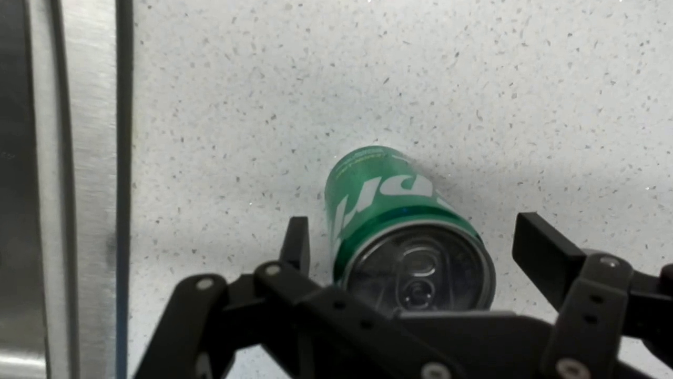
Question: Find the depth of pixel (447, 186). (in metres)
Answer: 0.224 metres.

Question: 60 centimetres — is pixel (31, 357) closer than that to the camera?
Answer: Yes.

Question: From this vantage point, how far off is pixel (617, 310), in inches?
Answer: 3.6 inches.

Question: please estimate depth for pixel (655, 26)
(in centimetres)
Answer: 20.5 centimetres.

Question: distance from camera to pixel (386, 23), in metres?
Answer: 0.195 metres.

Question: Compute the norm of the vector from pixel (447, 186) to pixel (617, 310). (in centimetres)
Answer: 13.7 centimetres.

